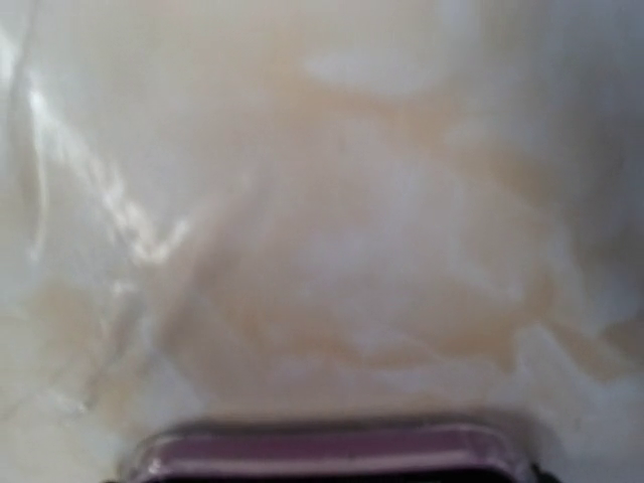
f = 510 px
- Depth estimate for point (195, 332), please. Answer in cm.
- 8.3 centimetres.
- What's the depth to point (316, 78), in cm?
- 7.1 centimetres.
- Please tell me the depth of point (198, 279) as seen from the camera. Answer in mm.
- 80 millimetres.
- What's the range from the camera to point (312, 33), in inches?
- 2.7 inches.
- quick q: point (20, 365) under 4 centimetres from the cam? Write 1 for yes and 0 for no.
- 0
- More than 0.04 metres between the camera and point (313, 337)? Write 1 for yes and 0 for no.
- 1
